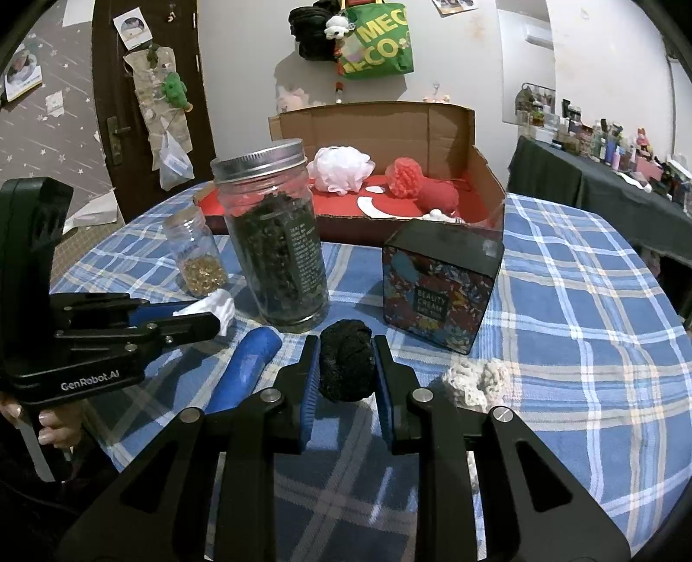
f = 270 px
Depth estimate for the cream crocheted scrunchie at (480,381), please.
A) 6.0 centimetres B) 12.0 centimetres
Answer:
B) 12.0 centimetres
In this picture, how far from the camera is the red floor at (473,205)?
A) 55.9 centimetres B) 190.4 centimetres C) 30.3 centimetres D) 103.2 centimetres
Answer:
C) 30.3 centimetres
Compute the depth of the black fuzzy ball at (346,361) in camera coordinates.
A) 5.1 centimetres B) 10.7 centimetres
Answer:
B) 10.7 centimetres
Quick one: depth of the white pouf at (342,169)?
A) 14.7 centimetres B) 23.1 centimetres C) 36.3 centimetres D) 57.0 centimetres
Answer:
C) 36.3 centimetres
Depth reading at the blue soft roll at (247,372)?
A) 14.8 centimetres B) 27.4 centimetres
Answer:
A) 14.8 centimetres
